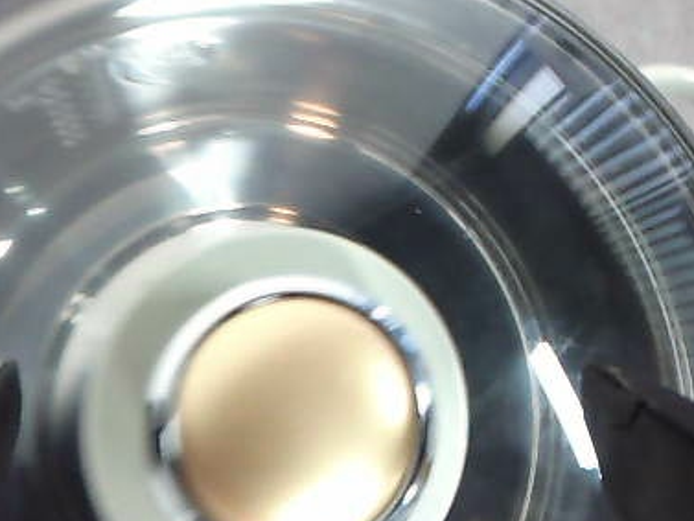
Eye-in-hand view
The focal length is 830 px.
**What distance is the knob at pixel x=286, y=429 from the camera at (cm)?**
13.7

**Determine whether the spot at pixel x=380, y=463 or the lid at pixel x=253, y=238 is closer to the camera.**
spot at pixel x=380, y=463

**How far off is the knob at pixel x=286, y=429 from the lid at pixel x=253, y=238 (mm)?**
40

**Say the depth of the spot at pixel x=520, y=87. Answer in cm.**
23.7

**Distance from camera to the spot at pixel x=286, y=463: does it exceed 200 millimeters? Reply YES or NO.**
NO

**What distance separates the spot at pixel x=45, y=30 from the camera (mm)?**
201

